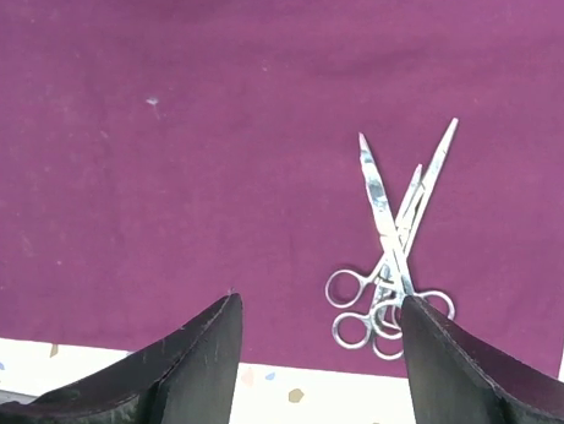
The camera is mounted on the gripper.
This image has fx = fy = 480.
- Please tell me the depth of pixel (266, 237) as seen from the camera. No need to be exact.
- Approximately 33 centimetres.
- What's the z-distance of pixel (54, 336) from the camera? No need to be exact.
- Approximately 41 centimetres.
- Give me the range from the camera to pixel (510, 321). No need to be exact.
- Approximately 30 centimetres.
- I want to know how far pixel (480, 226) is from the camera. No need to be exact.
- Approximately 29 centimetres.
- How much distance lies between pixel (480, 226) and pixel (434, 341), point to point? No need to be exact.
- Approximately 21 centimetres.
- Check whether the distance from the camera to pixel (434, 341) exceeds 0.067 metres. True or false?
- True.
